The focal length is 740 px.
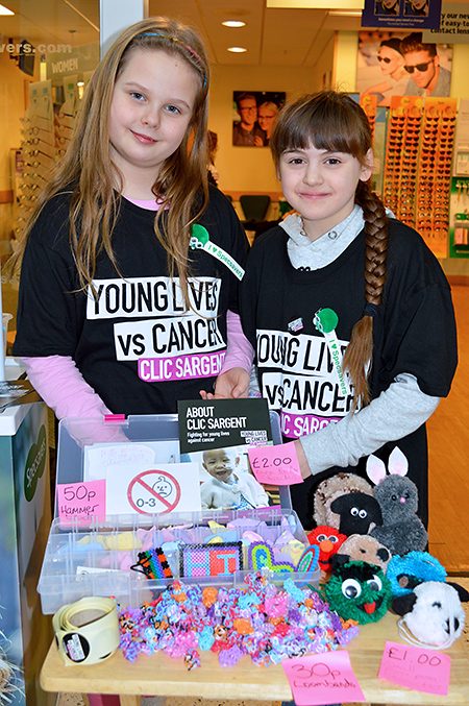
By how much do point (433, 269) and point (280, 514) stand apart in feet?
1.80

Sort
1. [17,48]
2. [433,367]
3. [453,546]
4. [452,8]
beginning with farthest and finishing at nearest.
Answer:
[452,8], [453,546], [17,48], [433,367]

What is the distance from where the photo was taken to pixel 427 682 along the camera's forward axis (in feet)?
3.11

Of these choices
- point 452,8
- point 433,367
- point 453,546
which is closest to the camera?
point 433,367

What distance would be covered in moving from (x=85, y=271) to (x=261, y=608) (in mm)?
706

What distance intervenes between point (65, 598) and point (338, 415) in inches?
24.9

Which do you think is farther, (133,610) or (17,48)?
(17,48)

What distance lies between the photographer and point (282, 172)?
56.8 inches

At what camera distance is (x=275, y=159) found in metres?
1.46

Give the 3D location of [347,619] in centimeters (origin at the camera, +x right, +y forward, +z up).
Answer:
(16, 104, -37)

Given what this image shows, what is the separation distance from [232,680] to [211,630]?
3.0 inches

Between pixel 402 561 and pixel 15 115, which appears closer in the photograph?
pixel 402 561

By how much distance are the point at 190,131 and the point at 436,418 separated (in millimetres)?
3294

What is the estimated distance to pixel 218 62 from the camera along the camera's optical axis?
10.2 metres

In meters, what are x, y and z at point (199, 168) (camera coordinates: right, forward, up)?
(-0.07, 1.57, 0.39)

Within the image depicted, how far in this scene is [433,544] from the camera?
2.82m

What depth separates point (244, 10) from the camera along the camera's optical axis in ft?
21.3

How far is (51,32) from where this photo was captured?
232 cm

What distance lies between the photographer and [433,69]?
7.76m

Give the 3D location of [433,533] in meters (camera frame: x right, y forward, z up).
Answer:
(0.79, 2.93, -0.71)

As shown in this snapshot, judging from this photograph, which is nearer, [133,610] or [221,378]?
[133,610]

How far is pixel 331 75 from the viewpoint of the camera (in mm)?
7816

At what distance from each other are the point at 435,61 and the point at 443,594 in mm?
7747
